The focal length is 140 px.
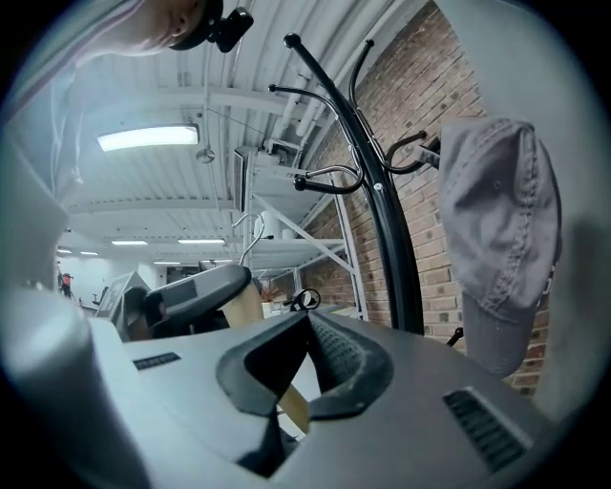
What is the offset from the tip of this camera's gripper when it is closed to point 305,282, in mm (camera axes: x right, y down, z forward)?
(-9, 412, 1537)

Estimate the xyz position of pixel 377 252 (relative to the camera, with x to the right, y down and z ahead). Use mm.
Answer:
(398, 58, 769)

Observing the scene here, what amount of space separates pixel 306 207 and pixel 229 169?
1489mm

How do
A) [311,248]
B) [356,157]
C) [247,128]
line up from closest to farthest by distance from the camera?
[356,157] < [311,248] < [247,128]

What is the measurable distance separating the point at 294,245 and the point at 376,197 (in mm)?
617

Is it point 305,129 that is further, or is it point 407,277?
point 305,129

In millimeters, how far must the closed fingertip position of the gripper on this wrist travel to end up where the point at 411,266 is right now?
180

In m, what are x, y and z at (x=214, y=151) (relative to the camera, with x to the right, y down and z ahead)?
(-1.189, -1.163, 1.476)

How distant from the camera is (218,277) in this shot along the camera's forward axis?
0.113m

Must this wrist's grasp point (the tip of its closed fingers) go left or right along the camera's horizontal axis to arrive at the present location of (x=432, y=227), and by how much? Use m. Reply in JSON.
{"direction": "right", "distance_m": 0.535}

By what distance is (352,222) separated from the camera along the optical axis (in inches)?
37.48

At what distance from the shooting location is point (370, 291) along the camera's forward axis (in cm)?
80.7

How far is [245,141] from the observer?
1489 millimetres

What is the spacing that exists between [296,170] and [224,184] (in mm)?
1855

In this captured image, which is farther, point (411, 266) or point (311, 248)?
point (311, 248)

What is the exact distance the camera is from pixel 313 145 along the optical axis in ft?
4.683

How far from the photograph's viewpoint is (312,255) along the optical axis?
46.13 inches

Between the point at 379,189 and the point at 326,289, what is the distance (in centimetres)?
118.3

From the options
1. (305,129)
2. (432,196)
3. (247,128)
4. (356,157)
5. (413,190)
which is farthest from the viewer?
(247,128)

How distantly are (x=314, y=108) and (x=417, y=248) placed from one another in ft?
4.027

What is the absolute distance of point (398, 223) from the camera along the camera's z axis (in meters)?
0.196

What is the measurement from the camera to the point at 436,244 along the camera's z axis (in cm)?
47.9

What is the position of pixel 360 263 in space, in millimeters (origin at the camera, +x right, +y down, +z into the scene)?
(341, 134, 892)

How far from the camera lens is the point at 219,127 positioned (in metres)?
1.209

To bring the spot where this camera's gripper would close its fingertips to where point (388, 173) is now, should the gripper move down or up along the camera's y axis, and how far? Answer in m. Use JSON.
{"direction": "up", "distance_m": 0.166}

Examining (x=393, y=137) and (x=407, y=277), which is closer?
(x=407, y=277)

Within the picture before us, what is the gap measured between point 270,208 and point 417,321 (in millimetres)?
721
